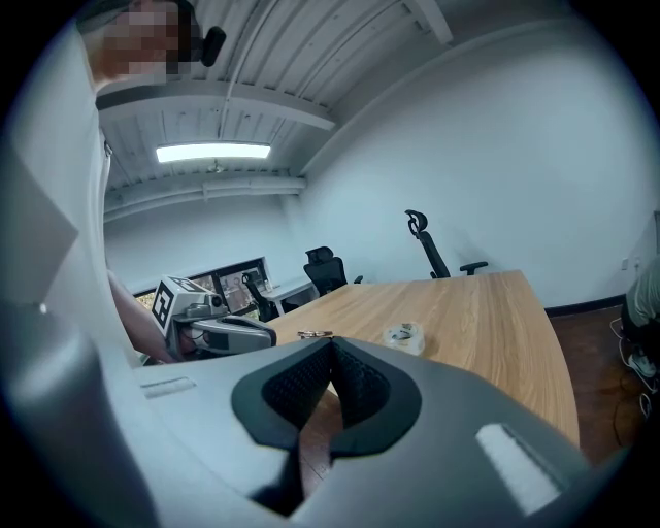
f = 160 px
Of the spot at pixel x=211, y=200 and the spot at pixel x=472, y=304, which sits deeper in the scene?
the spot at pixel x=211, y=200
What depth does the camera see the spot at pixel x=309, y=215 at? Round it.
about 9 ft
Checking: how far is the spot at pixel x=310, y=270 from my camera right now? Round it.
about 6 ft
